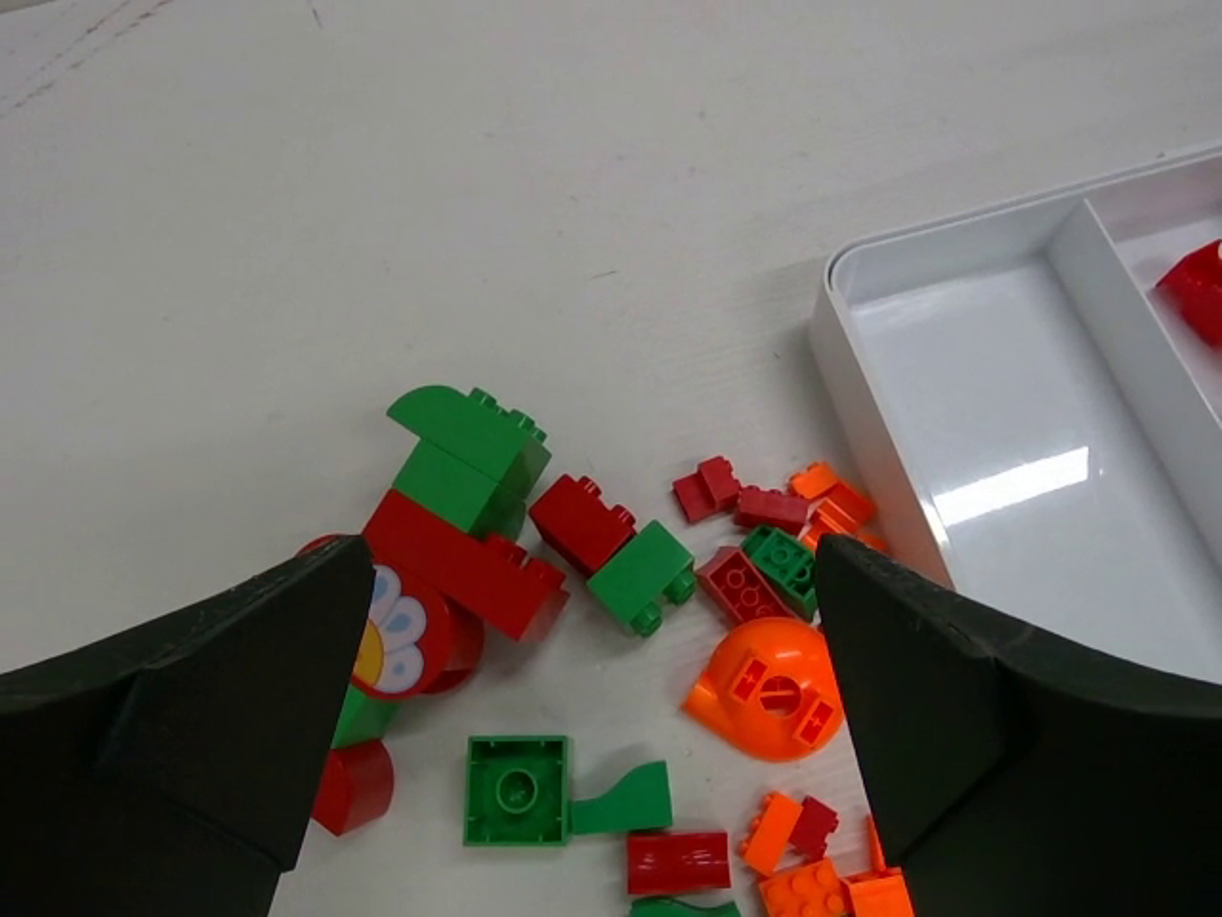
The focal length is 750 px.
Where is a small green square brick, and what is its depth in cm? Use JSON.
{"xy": [461, 495], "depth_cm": 23.6}
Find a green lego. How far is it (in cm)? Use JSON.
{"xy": [516, 772], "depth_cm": 23.2}
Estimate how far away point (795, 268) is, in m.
0.315
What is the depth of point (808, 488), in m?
0.273
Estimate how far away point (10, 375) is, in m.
0.323
